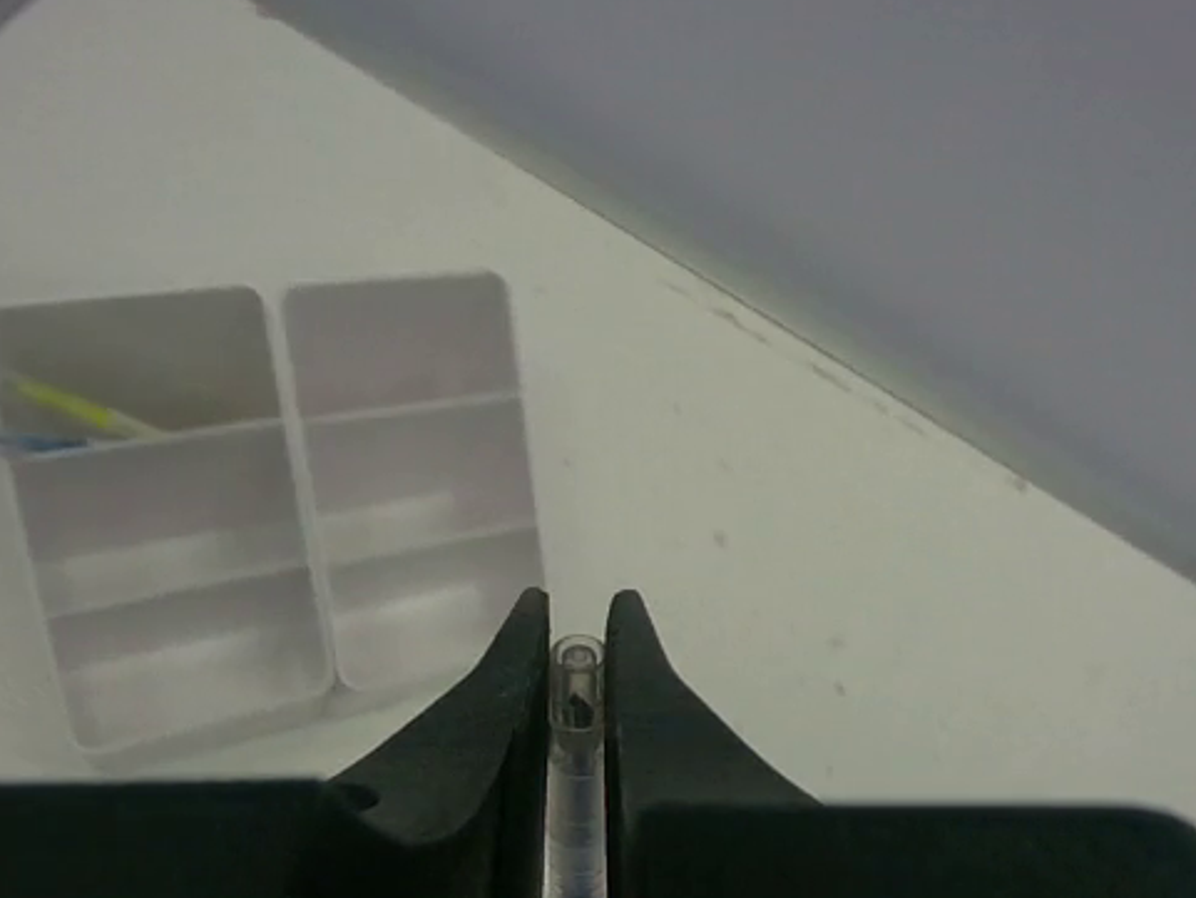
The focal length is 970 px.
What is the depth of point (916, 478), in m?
0.63
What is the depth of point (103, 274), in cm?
47.8
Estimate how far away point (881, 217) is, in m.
0.58
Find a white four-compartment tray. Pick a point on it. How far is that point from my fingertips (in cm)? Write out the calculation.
Where the fingertips would meet: pixel (576, 665), depth ≈ 14.8 cm
White four-compartment tray: pixel (319, 533), depth ≈ 37.6 cm
Ahead = object depth - fingertip depth = 37.6 - 14.8 = 22.8 cm
Right of the fingertips ≈ -11.2 cm
Down from the fingertips ≈ -1.3 cm
Distance = √(ahead² + right² + down²) = √(22.8² + (-11.2)² + (-1.3)²) = 25.4 cm
